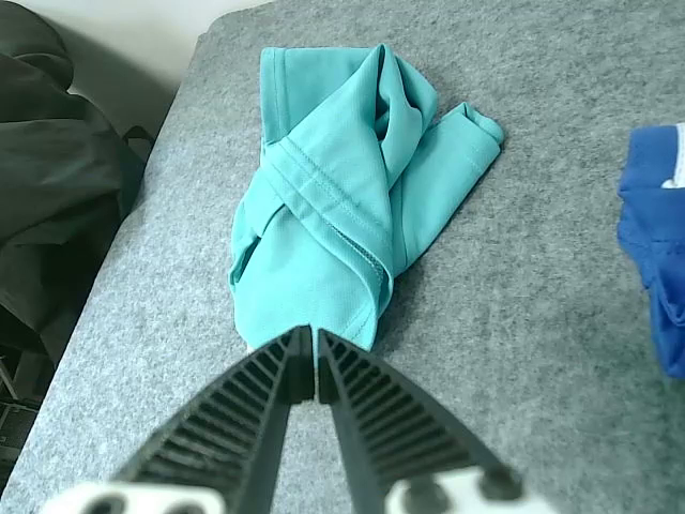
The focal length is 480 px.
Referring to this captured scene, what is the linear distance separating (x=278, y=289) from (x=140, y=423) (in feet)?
0.509

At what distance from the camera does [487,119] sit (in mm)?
270

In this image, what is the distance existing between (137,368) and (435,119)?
276 mm

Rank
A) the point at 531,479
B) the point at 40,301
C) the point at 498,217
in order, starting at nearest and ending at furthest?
the point at 531,479, the point at 498,217, the point at 40,301

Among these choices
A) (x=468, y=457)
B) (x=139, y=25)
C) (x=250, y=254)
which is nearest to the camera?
(x=468, y=457)

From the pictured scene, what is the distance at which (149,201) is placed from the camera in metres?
0.467

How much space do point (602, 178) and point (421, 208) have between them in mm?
88

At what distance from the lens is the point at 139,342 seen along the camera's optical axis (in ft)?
1.230

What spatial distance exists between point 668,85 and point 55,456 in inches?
18.23

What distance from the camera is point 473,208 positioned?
26.1cm

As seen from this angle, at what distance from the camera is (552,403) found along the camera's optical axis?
200 mm

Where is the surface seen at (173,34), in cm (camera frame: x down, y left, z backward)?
(-26.6, 19.9, -57.9)

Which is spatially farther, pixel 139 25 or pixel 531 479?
pixel 139 25

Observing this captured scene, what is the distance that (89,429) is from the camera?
1.182 ft

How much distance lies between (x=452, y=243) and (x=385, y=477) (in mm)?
191

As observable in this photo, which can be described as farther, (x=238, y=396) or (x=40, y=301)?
(x=40, y=301)

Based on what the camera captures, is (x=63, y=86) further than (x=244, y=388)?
Yes

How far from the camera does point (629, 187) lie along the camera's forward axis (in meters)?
0.193

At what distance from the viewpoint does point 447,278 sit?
0.251 metres

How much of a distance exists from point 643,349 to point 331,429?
0.483ft

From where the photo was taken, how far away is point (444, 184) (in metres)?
0.264

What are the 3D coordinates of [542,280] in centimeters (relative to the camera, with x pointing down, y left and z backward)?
(1.0, -9.3, -22.5)

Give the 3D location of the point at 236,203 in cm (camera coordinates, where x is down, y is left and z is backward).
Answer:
(-4.3, 8.4, -38.6)
